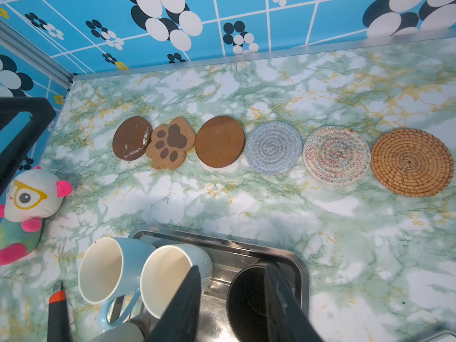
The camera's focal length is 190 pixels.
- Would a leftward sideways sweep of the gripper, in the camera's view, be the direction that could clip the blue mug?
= yes
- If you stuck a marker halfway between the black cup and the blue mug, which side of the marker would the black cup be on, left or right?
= right
